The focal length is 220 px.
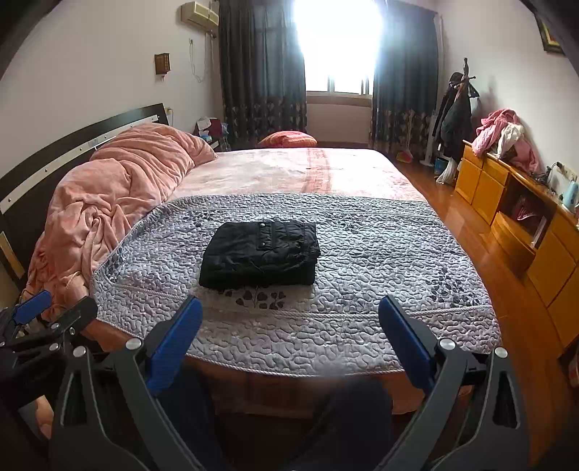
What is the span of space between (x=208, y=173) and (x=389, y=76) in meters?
3.081

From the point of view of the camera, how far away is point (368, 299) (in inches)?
22.00

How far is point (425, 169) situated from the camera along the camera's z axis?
9.532 ft

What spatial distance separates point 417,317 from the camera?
49.8 centimetres

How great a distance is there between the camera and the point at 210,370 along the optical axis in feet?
1.431

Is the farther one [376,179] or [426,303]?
[376,179]

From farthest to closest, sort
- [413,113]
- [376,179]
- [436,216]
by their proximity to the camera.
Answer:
[413,113] → [376,179] → [436,216]

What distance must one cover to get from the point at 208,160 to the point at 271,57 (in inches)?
88.88

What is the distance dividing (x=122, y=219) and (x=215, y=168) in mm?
861

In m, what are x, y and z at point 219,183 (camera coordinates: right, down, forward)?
(-0.412, -0.315, 1.221)

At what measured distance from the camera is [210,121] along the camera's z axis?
2.511m

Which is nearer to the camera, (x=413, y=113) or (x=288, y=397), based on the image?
(x=288, y=397)

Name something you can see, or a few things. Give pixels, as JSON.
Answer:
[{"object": "coat stand", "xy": [465, 69]}]

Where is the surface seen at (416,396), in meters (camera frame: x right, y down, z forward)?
(0.348, 0.437, 0.421)

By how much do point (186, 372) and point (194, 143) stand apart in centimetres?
157.2

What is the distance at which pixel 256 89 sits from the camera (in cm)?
280.0

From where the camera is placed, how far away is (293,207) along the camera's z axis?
0.940 metres

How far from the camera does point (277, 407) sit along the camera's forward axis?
0.471m
